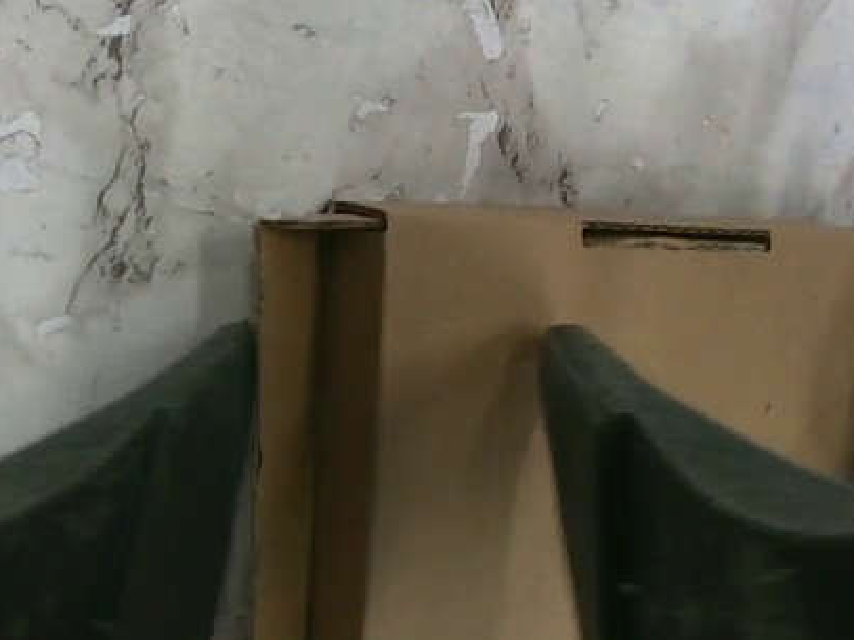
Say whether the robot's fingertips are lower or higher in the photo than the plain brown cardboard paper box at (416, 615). higher
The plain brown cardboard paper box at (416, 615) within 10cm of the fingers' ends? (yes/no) yes
